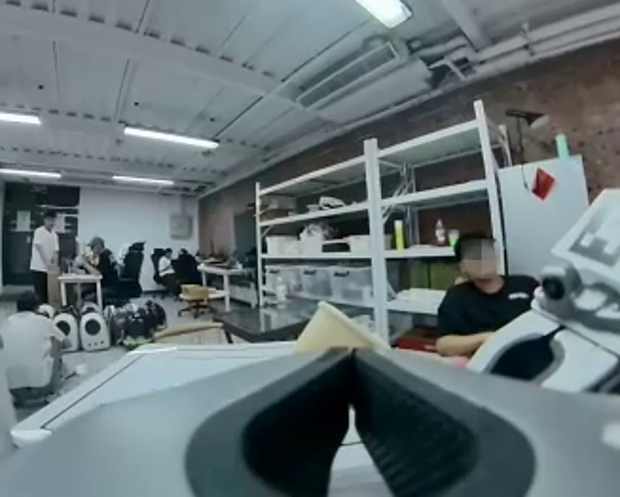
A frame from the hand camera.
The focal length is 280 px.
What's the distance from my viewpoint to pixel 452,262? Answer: Roughly 2.15 m.
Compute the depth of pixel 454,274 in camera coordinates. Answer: The depth is 2.13 m.
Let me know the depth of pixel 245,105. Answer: Its depth is about 3.43 m.
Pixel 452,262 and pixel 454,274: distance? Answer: They're about 0.09 m apart.
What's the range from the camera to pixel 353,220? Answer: The camera is 3.29 m from pixel 353,220.
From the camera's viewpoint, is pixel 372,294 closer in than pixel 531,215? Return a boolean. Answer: False
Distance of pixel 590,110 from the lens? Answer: It's roughly 1.43 m from the lens.
